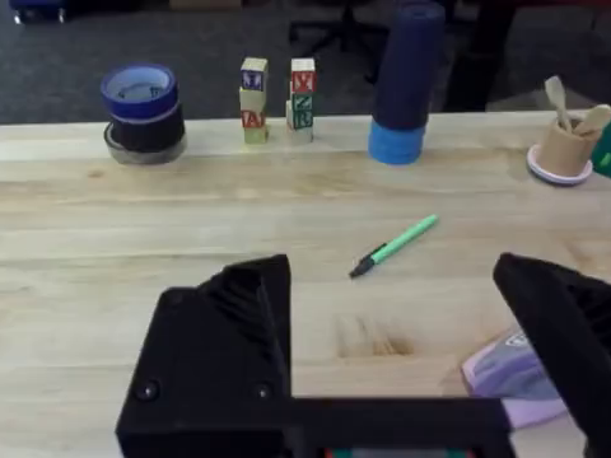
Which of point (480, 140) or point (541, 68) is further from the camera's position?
point (541, 68)

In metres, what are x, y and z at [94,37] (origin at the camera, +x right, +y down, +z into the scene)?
(-1.251, -1.136, 2.717)

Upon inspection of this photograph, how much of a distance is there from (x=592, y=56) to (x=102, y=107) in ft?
8.437

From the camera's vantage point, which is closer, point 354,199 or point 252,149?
point 354,199

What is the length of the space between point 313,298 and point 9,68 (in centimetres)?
270.6

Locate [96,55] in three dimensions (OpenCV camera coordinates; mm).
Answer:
(-1177, -976, 2571)

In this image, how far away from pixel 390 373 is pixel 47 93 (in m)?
2.451

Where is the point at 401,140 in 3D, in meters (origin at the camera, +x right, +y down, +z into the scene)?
(0.126, -0.116, 0.617)

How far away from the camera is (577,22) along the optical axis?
2.853 meters

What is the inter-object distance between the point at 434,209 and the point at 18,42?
2.970 m

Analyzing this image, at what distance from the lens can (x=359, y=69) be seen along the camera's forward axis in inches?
97.34

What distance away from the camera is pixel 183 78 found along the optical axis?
7.921 ft

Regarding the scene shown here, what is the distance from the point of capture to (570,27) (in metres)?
2.798

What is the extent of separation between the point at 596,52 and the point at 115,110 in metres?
2.832

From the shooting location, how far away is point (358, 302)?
501 millimetres

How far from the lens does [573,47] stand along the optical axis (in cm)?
262.5

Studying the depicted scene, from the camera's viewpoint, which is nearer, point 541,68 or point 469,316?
point 469,316

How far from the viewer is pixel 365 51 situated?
2.481 meters

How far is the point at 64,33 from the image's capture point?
2750 mm

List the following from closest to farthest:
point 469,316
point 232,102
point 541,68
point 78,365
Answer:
point 78,365, point 469,316, point 232,102, point 541,68

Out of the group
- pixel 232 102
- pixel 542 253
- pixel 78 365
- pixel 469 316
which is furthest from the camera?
pixel 232 102

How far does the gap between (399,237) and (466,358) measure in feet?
0.510

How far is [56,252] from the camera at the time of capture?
53.7 centimetres
